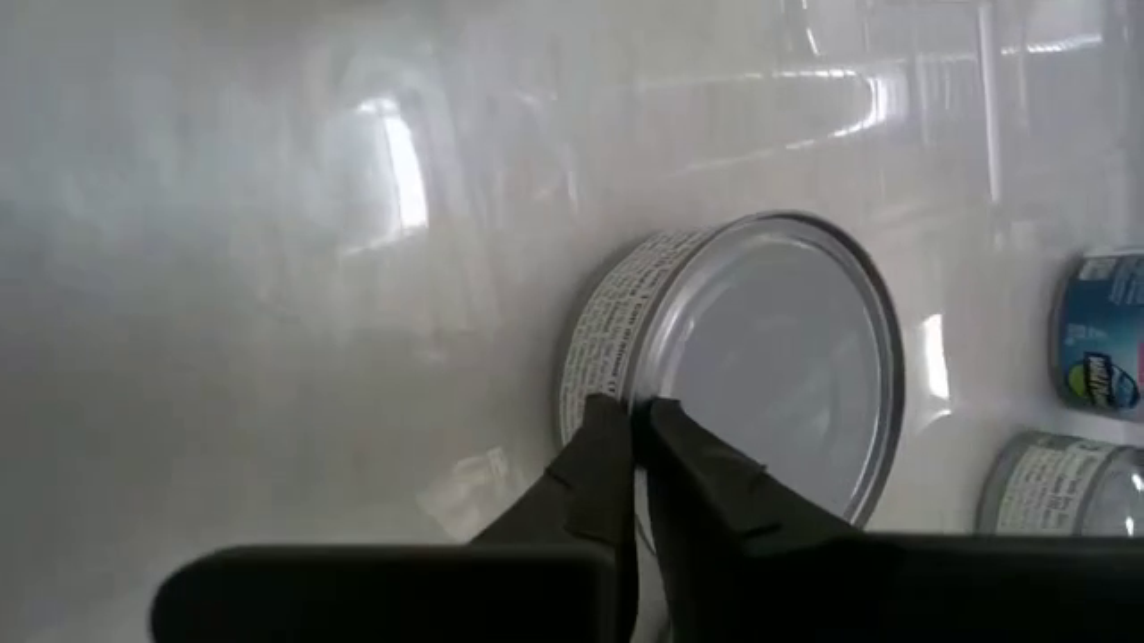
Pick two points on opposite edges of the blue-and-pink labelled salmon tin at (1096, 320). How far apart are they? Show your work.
Physical size ≈ 8.1 cm
Endpoints: (1096, 252), (1096, 411)
Size in pixels = 411 − 252 = 159 px
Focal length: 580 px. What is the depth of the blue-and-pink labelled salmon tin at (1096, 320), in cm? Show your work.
Distance from the camera = focal length × physical size ÷ size in pixels = 580 × 8.1 ÷ 159 = 29.5 cm
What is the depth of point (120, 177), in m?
0.095
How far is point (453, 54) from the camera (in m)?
0.121
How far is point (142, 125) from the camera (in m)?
0.096
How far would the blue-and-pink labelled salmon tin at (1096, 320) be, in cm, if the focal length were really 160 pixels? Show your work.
Distance from the camera = focal length × physical size ÷ size in pixels = 160 × 8.1 ÷ 159 = 8.2 cm
